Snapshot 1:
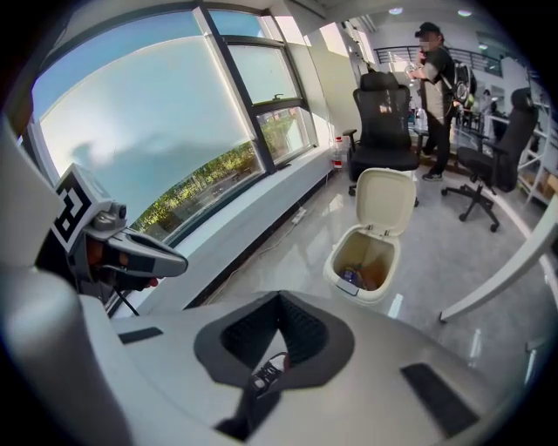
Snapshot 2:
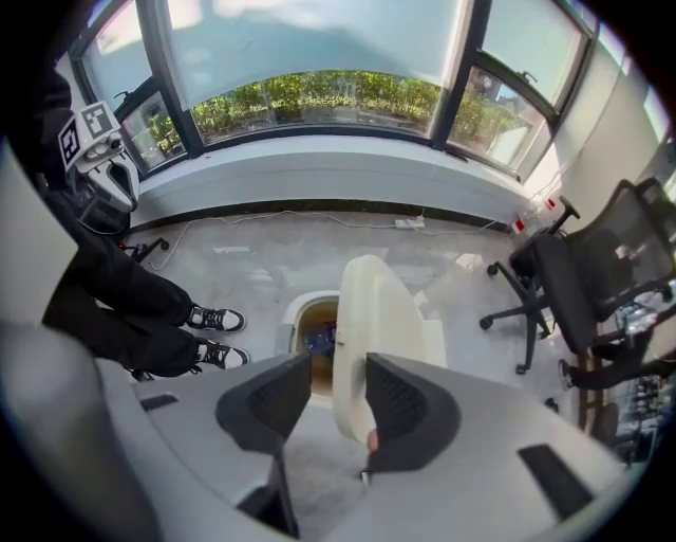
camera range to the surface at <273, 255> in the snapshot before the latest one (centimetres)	102
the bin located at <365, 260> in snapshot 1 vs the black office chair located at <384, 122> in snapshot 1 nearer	bin
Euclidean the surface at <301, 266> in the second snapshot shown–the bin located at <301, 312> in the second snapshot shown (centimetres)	53
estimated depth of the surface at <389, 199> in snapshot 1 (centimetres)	34
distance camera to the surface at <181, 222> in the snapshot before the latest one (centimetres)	96
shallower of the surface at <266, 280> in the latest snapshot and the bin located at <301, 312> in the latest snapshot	bin located at <301, 312> in the latest snapshot
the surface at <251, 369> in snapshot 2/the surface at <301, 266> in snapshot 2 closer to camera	surface at <251, 369> in snapshot 2
